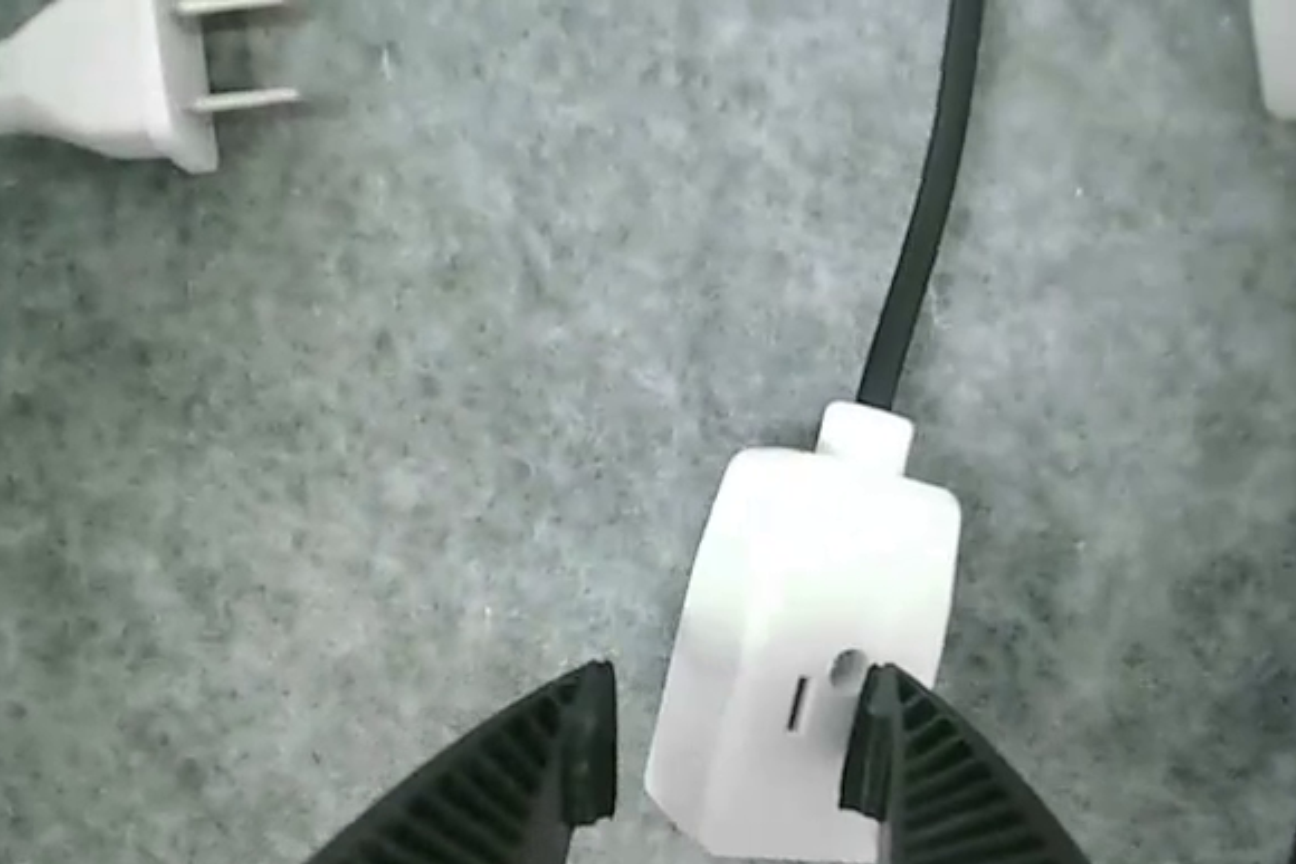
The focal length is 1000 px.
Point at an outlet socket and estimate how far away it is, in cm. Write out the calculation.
Pixel: (805, 603)
Endpoints: (755, 858), (868, 408)
Span in pixels = √((868 - 755)² + (858 - 408)²) = 464 px
Actual span ≈ 6.0 cm
Distance from the camera = focal length · actual span / span in pixels = 1000 · 6.0 / 464 = 12.9 cm
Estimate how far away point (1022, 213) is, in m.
0.139
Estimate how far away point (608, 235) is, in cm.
14.0
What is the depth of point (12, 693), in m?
0.146
